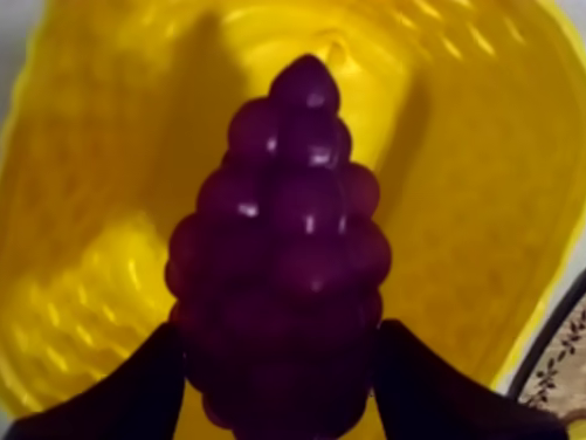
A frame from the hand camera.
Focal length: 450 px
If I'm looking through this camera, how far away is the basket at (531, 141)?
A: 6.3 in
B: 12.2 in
A

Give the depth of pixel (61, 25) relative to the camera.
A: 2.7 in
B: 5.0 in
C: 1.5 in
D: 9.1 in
B

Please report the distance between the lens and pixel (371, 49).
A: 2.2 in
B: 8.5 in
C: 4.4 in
B

